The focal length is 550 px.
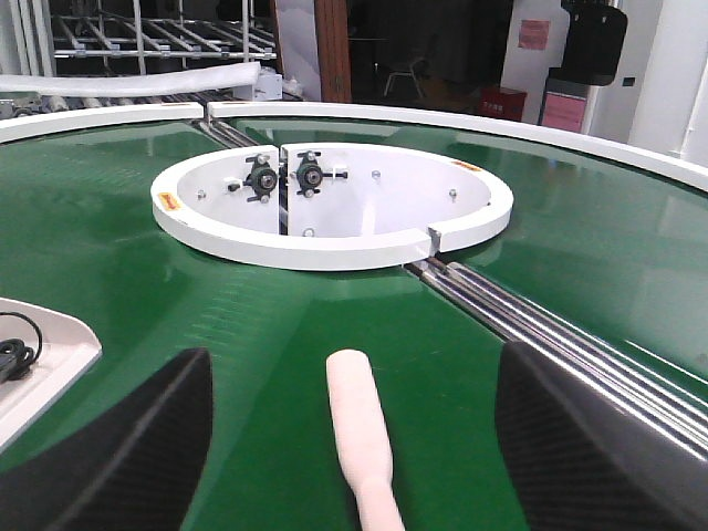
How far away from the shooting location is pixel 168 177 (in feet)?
3.14

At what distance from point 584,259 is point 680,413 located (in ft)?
1.15

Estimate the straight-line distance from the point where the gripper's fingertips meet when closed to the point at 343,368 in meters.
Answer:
0.35

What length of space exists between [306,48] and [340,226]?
1198mm

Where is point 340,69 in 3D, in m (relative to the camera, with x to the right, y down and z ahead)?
(-0.051, -0.703, 2.153)

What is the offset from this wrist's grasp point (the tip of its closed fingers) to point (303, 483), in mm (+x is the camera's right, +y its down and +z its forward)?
(-38, 149, 302)

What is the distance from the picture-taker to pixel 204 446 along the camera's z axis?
114 mm

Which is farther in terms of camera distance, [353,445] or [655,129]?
[655,129]

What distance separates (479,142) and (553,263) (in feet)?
2.61

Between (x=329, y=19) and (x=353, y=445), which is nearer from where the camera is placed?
(x=353, y=445)

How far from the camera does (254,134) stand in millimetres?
1518

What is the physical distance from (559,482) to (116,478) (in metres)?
0.07

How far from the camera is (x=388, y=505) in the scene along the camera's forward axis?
32.4 cm

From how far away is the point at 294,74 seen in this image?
7.841 feet

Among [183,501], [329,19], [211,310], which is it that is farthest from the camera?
[329,19]

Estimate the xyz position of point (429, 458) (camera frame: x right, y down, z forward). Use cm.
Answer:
(6.3, 17.2, 45.4)

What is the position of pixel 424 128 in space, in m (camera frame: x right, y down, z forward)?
(0.217, -0.369, 1.687)

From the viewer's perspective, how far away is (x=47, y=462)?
2.98 inches

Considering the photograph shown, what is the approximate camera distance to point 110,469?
0.07 m

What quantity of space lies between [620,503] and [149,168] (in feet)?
3.84

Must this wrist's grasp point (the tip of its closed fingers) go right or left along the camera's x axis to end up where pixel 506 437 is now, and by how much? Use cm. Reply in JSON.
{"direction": "right", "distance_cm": 3.2}

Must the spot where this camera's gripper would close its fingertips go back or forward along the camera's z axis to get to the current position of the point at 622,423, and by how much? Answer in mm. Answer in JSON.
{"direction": "back", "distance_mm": 33}

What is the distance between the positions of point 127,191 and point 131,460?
1.00 metres

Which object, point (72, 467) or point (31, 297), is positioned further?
point (31, 297)

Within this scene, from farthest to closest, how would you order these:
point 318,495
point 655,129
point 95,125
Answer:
point 655,129 → point 95,125 → point 318,495

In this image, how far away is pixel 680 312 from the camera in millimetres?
701

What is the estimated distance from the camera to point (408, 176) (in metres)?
1.24
